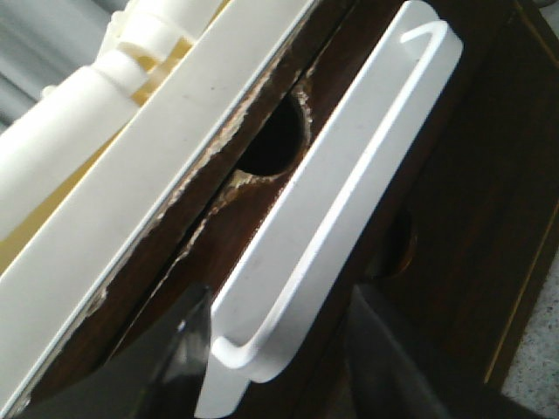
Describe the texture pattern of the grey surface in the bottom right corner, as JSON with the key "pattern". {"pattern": "speckled"}
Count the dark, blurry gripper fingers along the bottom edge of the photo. Two fingers
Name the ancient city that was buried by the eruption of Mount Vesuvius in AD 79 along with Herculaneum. The city was Pompeii.
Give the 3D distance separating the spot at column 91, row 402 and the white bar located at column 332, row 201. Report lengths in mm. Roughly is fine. 126 mm
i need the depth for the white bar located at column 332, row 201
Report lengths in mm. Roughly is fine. 175 mm
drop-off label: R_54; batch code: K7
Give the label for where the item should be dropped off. R_54
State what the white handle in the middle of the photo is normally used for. It is normally used for gripping and pulling something open, such as a drawer or door.
